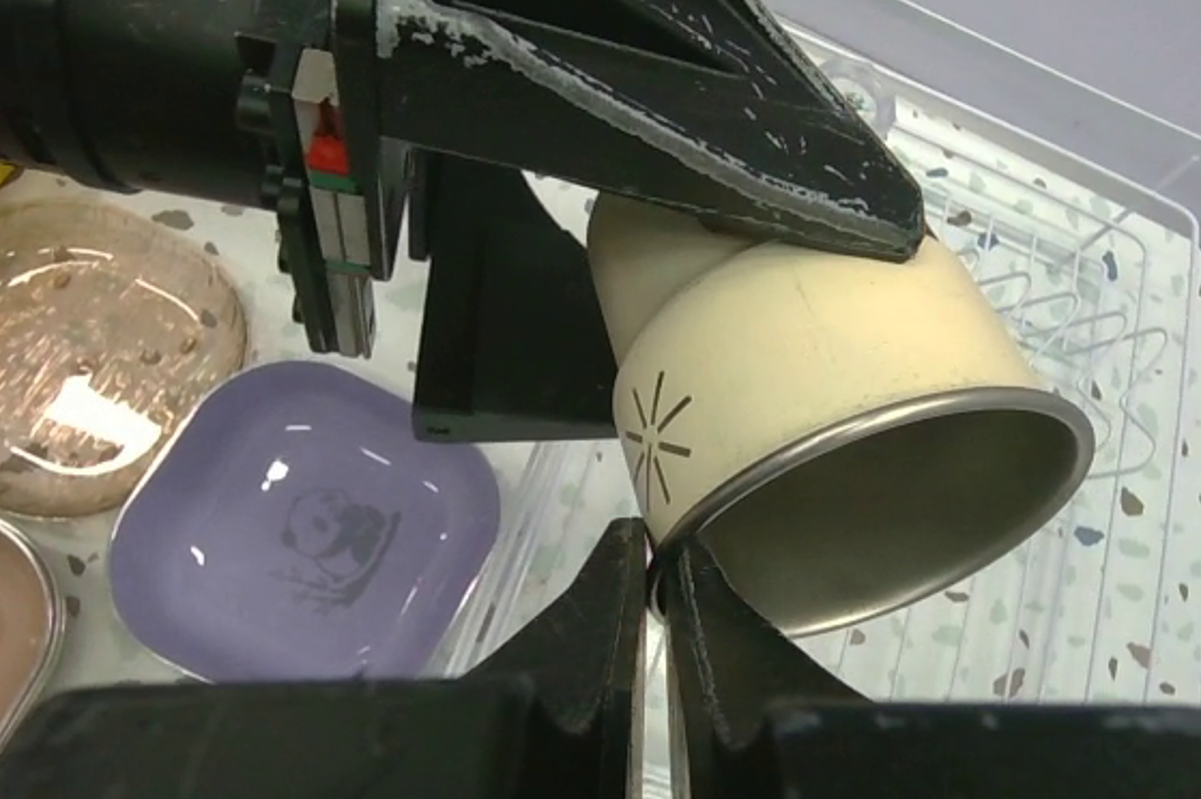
In this photo, the way the lilac plate located at (241, 535) must go, left or right, to reach the dish rack located at (1077, 278) is right.
Compared with the dish rack located at (1077, 278), the beige cup is, in distance from the camera, closer.
Left/right direction to push the beige cup to the lilac plate located at (241, 535): left.
Pushing the lilac plate located at (241, 535) to the beige cup moves it, in depth from the camera, closer
Toward the lilac plate located at (241, 535), the beige cup must move in the image in this vertical direction: down.
Vertical direction in the photo, the lilac plate located at (241, 535) to the dish rack located at (1077, 278): up.
